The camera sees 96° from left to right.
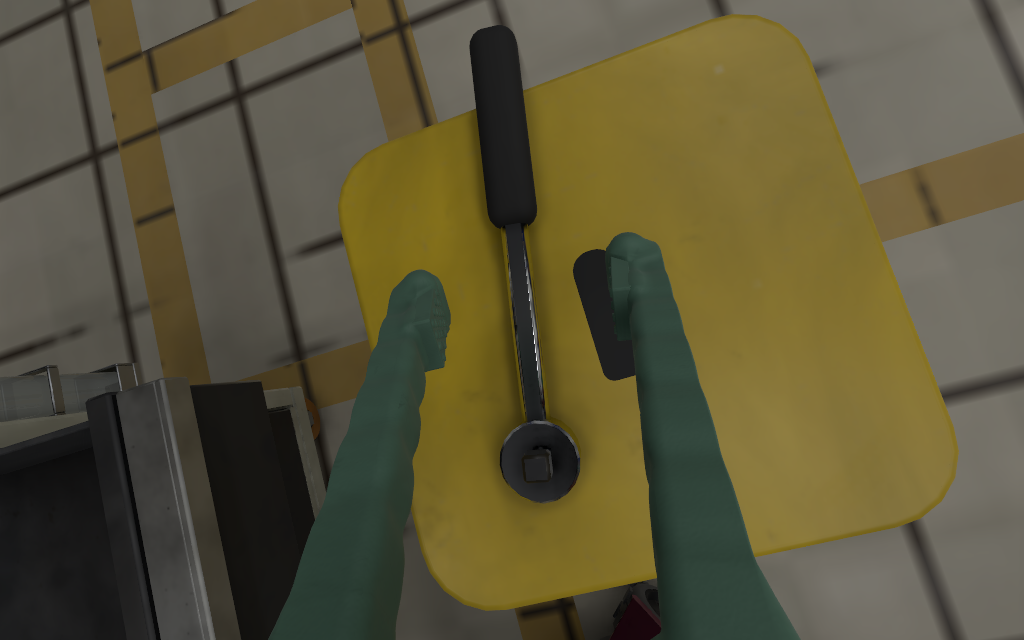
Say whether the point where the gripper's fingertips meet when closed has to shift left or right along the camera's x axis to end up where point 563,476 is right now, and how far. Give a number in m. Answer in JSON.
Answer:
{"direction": "right", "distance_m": 0.020}

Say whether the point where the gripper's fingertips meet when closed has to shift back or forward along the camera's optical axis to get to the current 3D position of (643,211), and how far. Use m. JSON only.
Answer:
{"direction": "forward", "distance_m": 0.071}

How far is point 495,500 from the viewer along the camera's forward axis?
0.810 feet

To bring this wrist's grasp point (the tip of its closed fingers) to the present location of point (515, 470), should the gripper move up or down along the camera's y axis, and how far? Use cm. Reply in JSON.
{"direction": "down", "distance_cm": 8.7}

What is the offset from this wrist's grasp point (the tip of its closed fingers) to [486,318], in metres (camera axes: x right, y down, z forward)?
(-0.019, 0.012, 0.081)

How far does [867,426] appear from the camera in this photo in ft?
0.72

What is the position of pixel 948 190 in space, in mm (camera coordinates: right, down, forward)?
(755, -224, 797)

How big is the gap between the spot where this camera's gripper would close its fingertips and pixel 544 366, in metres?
0.08

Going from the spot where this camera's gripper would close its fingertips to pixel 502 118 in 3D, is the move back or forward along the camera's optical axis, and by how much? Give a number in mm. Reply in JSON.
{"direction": "forward", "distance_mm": 64}

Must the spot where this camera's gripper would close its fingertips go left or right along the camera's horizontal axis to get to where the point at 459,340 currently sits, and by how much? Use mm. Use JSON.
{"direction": "left", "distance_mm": 34}

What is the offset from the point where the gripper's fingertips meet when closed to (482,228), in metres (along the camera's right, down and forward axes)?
(-0.021, -0.038, 0.085)

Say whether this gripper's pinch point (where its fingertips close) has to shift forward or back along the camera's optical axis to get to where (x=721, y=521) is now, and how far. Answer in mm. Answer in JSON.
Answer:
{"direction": "back", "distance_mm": 110}

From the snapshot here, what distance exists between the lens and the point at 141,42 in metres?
1.11

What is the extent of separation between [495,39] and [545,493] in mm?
233

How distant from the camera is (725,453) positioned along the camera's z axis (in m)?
0.23

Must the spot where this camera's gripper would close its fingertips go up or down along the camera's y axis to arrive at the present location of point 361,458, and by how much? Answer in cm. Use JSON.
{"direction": "down", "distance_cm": 4.0}

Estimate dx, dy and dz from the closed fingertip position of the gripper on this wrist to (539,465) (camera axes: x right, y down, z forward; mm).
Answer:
(8, 80, 38)

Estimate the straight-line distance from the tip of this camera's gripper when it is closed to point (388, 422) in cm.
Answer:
8.7
